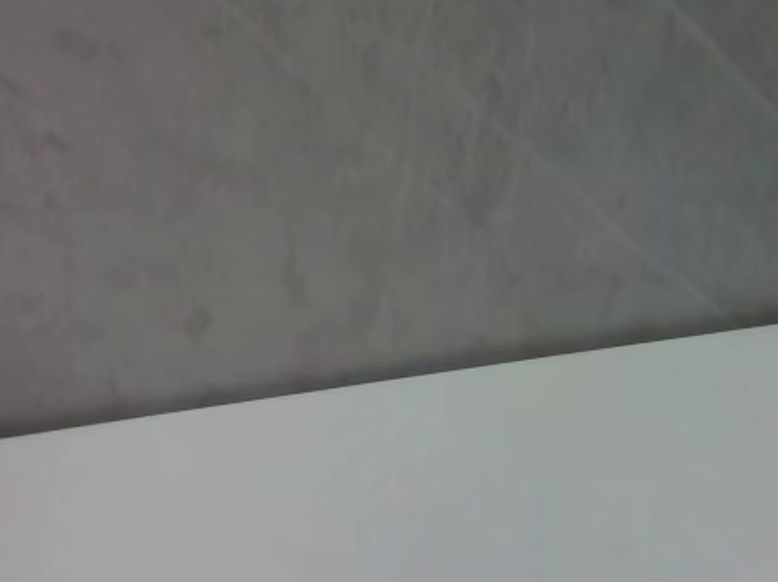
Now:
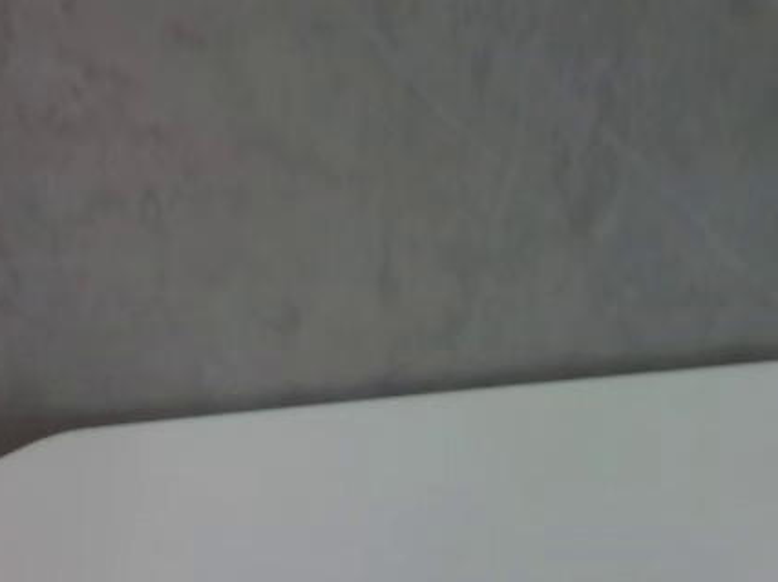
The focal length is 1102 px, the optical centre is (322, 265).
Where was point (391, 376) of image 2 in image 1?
[304, 372]
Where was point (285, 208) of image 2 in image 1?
[187, 211]
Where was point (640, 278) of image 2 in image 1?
[539, 264]
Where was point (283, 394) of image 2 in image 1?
[198, 395]
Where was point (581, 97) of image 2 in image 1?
[470, 91]
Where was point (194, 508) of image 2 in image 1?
[107, 511]
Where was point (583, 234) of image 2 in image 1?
[481, 224]
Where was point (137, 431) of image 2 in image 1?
[52, 439]
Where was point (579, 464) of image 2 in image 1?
[485, 448]
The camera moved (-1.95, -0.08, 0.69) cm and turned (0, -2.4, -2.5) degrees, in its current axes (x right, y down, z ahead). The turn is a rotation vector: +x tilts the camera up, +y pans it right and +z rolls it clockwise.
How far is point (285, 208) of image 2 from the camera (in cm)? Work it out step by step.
Same point in image 1: (187, 211)
Lens distortion: small
With the camera's turn undone = (187, 211) rotated by (0, 2.4, 2.5) degrees = (236, 206)
Shift in x = 236 - 285 = -49 px
Pixels from centre = 236 - 322 = -86 px
Depth = (focal length × move right - pixels from centre × move ahead) / shift = (1102 × (-1.95) - (-86) × 0.69) / (-49) = (-2148.9 - (-59.34)) / (-49) = -2089.56 / (-49) = 42.6 cm
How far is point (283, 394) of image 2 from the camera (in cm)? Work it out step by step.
Same point in image 1: (198, 395)
Lens distortion: small
With the camera's turn undone = (198, 395) rotated by (0, 2.4, 2.5) degrees = (239, 390)
Shift in x = 239 - 283 = -44 px
Pixels from centre = 239 - 322 = -83 px
Depth = (focal length × move right - pixels from centre × move ahead) / shift = (1102 × (-1.95) - (-83) × 0.69) / (-44) = (-2148.9 - (-57.27)) / (-44) = -2091.63 / (-44) = 47.5 cm
